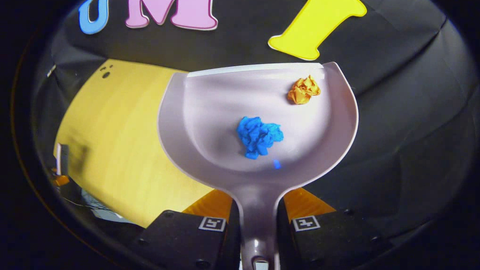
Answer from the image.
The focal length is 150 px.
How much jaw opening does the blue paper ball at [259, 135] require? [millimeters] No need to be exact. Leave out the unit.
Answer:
42
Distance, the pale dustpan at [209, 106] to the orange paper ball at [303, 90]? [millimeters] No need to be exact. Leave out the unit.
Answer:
108
